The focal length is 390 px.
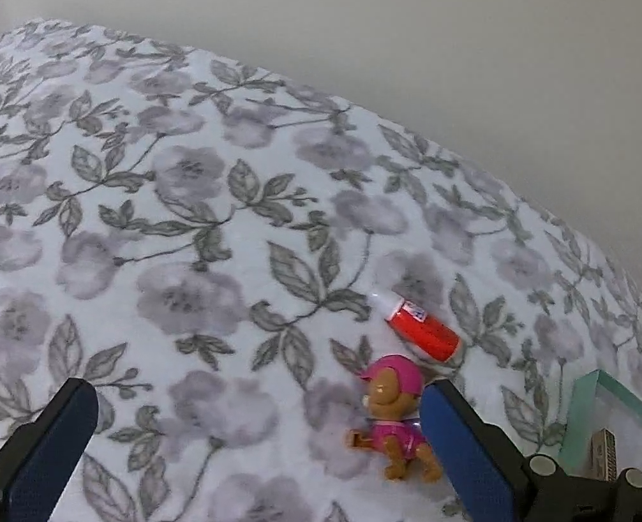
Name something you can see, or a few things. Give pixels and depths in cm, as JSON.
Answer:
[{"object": "toy pup", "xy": [392, 427], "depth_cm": 21.9}]

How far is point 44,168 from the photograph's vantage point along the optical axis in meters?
0.29

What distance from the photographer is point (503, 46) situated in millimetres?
325

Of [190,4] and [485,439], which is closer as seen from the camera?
[485,439]

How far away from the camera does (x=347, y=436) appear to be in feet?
0.76

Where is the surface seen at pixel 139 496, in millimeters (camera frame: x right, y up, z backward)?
(-101, -139, -181)

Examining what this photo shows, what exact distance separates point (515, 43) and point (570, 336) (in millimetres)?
285

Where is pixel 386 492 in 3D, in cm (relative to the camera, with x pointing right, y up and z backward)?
(4.7, -14.5, -21.6)

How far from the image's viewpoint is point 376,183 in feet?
1.17

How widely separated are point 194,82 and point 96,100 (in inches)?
4.39

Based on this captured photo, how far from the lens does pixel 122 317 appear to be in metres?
0.24

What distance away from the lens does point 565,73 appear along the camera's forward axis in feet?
1.02

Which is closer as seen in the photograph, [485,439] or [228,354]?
[485,439]

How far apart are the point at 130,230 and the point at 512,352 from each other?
0.32 meters

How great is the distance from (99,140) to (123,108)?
0.170ft

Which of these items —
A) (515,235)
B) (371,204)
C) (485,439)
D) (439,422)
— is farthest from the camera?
(515,235)

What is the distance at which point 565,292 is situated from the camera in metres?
0.34

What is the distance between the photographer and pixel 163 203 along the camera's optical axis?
0.29 meters
